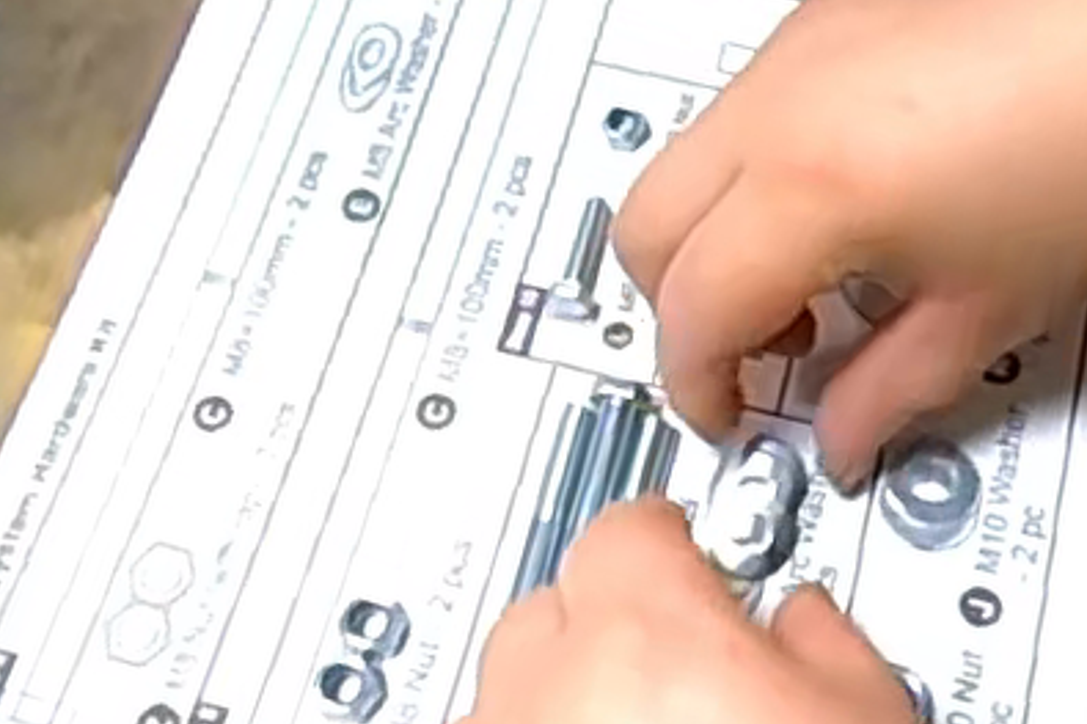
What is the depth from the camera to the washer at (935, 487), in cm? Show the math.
Edge pixels: (929, 438), (929, 551)
Actual size across the view ~ 2.4 cm
Size in the image = 551 - 438 = 113 px
Focal length ~ 1600 px
Depth = focal length * actual size / size in the image = 1600 * 2.4 / 113 = 34.0 cm
